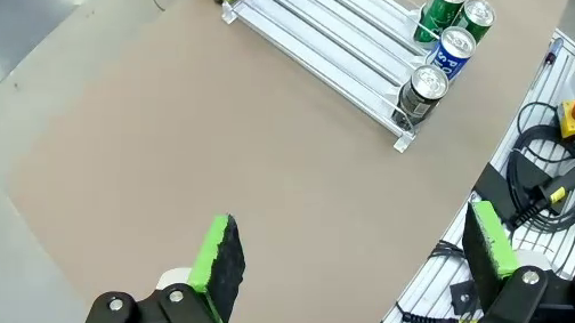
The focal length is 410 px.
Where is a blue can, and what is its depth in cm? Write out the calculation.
Location: (455, 47)
Endpoints: (439, 40), (465, 61)
Span in pixels = √((465 − 439)² + (61 − 40)²) = 33 px
Actual span ≈ 4.5 cm
Distance from the camera = focal length × actual span / span in pixels = 410 × 4.5 / 33 = 55.9 cm
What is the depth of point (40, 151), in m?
0.565
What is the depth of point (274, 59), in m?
0.667
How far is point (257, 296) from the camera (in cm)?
51.7
